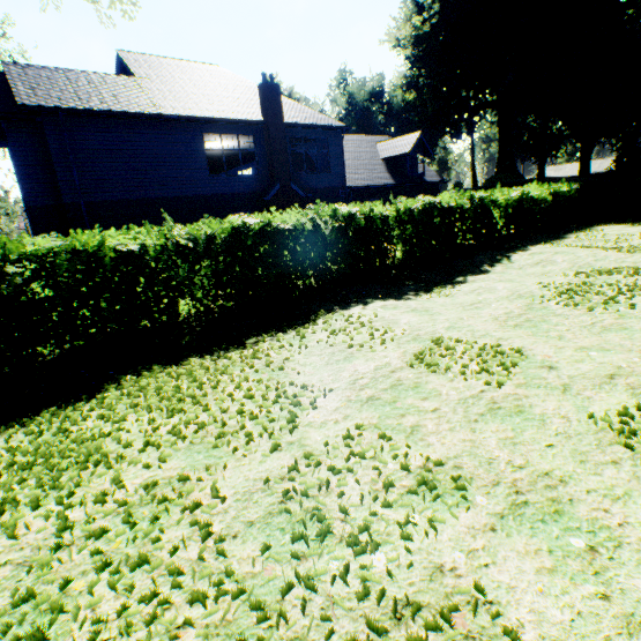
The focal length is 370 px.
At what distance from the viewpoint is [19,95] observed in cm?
1310

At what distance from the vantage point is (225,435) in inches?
168

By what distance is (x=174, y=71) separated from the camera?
19168mm

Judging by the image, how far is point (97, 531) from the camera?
306 cm

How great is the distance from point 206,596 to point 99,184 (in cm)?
1670

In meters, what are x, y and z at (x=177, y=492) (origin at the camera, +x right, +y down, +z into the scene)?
(-1.33, 1.59, 3.50)

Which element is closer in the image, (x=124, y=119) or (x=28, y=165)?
(x=28, y=165)

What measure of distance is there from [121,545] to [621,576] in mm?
3483

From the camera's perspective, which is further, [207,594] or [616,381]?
[616,381]

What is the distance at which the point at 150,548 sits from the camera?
116 inches

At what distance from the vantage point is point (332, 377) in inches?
214

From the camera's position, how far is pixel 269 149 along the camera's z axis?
19.0 metres

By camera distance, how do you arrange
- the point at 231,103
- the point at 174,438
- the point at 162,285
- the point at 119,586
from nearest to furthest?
1. the point at 119,586
2. the point at 174,438
3. the point at 162,285
4. the point at 231,103

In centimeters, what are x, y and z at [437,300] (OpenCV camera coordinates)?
(301, -53, 956)

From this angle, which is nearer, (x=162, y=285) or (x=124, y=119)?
(x=162, y=285)

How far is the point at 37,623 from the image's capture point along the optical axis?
2.39 meters

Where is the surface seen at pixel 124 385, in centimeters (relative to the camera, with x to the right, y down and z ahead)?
(-308, 100, 581)

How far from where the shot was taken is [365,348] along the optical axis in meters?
6.32

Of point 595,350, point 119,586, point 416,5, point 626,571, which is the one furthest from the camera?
point 416,5

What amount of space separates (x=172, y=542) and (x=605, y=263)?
13.1 metres

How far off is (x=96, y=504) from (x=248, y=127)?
19026 mm

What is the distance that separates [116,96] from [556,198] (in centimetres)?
2208

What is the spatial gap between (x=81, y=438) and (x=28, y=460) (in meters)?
0.52
